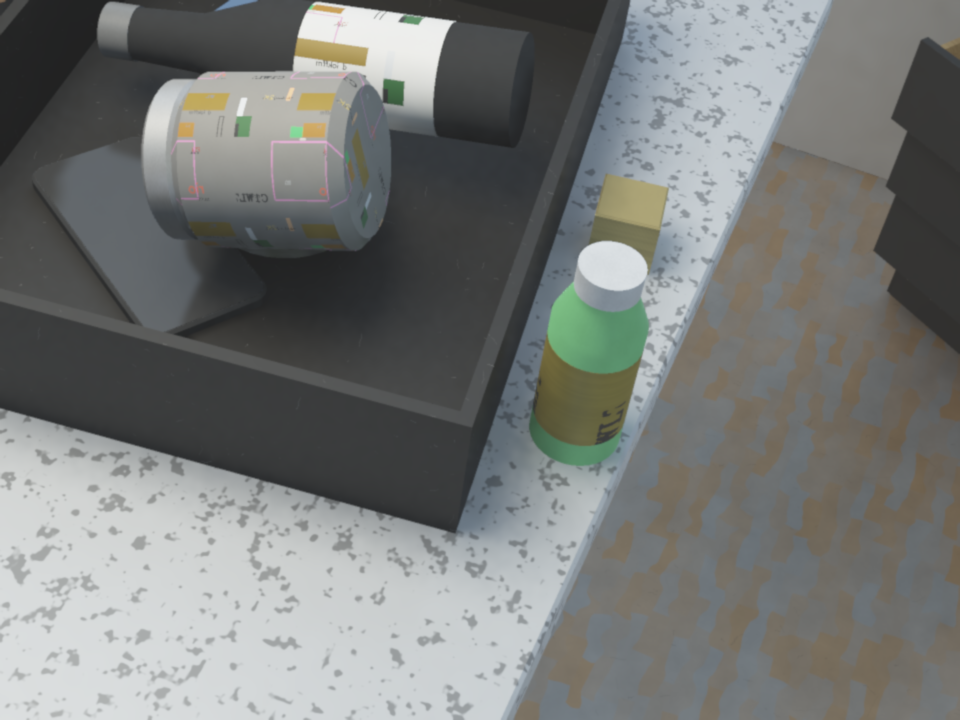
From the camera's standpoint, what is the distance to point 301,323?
2.513 ft

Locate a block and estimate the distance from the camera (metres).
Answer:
[630,215], 0.798 metres

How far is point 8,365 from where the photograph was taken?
27.12 inches

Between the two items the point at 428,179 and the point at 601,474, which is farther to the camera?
the point at 428,179

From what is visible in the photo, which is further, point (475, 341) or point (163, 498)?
point (475, 341)

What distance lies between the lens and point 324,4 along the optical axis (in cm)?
80.9

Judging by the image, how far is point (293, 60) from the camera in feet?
2.601

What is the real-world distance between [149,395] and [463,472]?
0.143m

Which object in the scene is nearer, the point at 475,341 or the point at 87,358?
the point at 87,358

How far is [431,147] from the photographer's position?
34.14 inches

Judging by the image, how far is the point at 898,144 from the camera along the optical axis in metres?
2.330

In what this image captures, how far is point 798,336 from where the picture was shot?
2134 millimetres

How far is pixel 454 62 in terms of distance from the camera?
2.554 ft

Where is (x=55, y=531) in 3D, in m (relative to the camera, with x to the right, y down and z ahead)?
(-0.185, 0.075, 0.672)

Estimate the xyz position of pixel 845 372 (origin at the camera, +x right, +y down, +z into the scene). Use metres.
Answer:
(0.498, 0.017, 2.097)

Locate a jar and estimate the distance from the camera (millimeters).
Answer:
(268,160), 684 millimeters

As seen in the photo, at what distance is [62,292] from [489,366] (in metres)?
0.237

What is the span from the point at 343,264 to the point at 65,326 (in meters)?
0.178

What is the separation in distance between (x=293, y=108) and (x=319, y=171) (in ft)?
0.105
